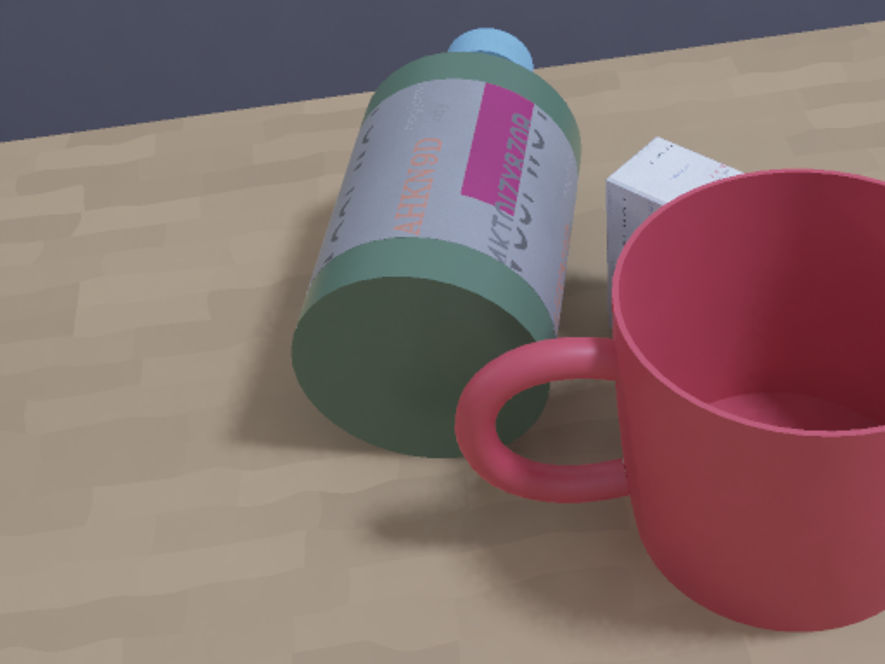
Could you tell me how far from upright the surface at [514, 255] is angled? Approximately 45°.
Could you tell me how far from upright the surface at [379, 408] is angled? Approximately 0°.
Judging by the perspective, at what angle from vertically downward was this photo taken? Approximately 46°.
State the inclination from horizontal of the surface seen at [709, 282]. Approximately 87°.
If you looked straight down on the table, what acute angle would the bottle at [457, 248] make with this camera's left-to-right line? Approximately 81°.
